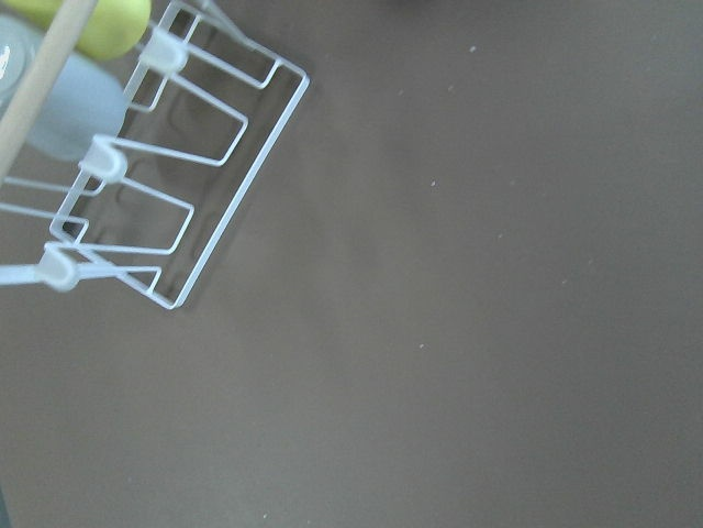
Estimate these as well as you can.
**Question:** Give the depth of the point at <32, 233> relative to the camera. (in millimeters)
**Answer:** 437 mm

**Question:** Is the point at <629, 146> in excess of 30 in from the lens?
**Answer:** no

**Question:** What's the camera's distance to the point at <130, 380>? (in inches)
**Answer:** 17.1 in

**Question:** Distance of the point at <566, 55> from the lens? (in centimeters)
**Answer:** 37.3 cm

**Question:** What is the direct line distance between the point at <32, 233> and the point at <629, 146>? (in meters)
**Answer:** 0.485 m

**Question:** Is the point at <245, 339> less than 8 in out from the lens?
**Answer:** no

